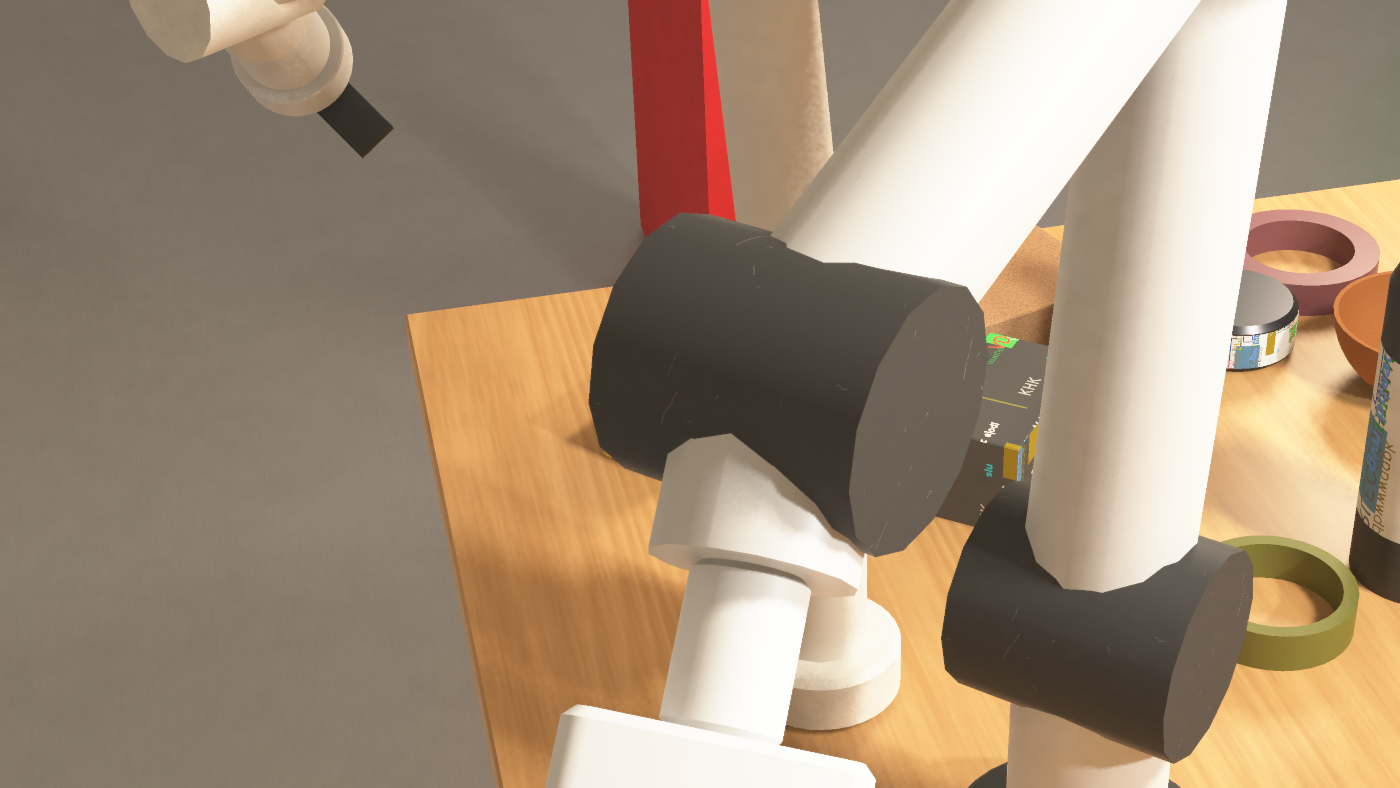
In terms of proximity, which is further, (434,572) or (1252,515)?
(434,572)

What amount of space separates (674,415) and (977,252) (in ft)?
0.40

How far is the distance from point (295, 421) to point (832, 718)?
1.61 metres

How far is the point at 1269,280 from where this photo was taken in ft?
4.99

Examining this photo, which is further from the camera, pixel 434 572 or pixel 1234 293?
pixel 434 572

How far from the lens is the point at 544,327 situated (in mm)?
1573

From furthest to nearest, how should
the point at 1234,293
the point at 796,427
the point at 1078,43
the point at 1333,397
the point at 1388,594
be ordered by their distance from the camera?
the point at 1333,397 > the point at 1388,594 > the point at 1234,293 > the point at 1078,43 > the point at 796,427

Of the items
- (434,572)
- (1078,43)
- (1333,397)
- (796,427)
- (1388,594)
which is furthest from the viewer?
(434,572)

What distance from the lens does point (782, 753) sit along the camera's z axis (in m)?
0.75

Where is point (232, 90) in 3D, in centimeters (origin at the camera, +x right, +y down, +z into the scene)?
(-72.3, -46.9, 350.5)

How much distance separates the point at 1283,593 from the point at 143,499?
63.25 inches

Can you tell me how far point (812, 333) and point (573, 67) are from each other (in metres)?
2.83

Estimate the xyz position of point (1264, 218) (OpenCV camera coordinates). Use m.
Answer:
(0.403, -0.125, 1.618)

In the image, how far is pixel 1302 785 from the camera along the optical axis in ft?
3.80

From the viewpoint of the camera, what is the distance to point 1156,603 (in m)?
0.96

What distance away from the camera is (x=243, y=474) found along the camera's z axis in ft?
8.57

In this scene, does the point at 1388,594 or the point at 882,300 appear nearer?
the point at 882,300

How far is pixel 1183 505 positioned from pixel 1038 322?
0.51 m

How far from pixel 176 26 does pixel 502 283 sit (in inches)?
75.34

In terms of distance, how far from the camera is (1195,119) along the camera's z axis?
34.59 inches

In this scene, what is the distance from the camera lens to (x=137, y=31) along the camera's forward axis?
371.3 cm

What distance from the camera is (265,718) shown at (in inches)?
88.50

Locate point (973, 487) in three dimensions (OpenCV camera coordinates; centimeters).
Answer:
(16.2, 5.5, 134.2)
